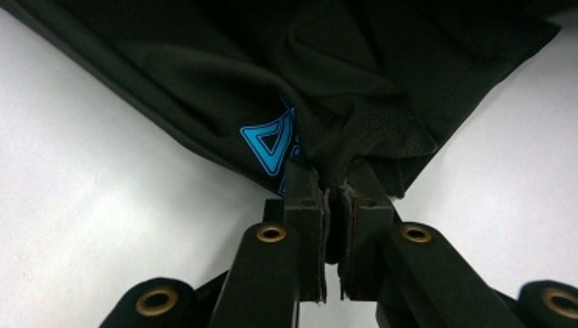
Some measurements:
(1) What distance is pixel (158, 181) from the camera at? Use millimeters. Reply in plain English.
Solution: Close to 149 millimetres.
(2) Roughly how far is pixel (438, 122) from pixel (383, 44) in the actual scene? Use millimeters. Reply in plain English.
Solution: Best guess: 49 millimetres.
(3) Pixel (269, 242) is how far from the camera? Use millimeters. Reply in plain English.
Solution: Its depth is about 71 millimetres.
